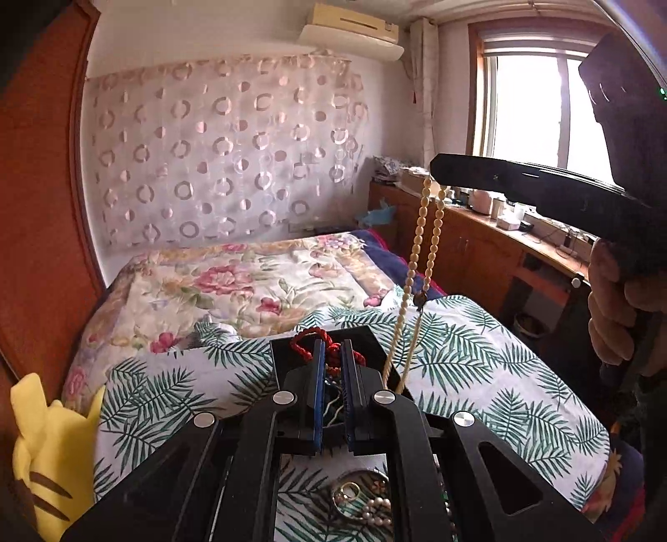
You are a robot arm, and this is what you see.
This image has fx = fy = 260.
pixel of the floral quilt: (250,284)
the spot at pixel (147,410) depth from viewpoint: 23.2cm
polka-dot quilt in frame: 0
